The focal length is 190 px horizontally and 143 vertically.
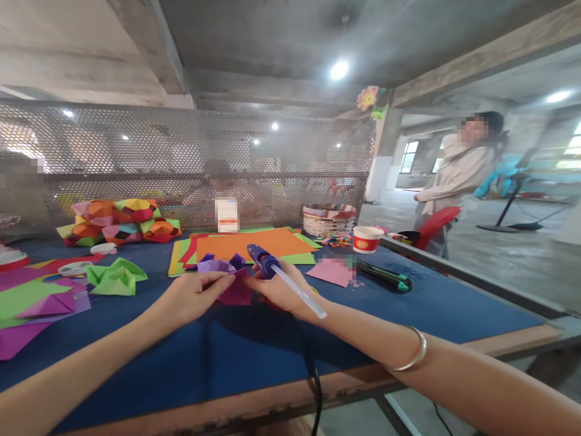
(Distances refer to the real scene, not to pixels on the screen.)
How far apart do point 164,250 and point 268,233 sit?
317mm

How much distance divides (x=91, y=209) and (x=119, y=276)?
299 mm

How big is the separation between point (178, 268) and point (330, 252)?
37.2cm

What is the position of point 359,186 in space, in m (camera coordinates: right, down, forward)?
(0.265, -0.161, 0.809)

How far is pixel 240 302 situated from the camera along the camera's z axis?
0.268 metres

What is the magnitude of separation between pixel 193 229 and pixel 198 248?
191 millimetres

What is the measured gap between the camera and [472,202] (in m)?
1.588

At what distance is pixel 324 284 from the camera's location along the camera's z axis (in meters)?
0.374

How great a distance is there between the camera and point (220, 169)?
1.297 metres

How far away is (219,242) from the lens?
0.547 metres

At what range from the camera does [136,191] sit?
239.6 cm

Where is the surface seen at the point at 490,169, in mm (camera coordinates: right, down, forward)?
(1197, -381, 1343)

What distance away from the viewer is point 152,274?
0.369 metres

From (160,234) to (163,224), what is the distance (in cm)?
4.1

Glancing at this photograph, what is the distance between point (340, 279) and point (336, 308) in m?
0.161

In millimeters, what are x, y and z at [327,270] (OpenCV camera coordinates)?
(76, 151, 423)

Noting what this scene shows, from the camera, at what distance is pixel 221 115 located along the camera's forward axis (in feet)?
16.128

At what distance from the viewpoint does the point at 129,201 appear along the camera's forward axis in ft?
1.581
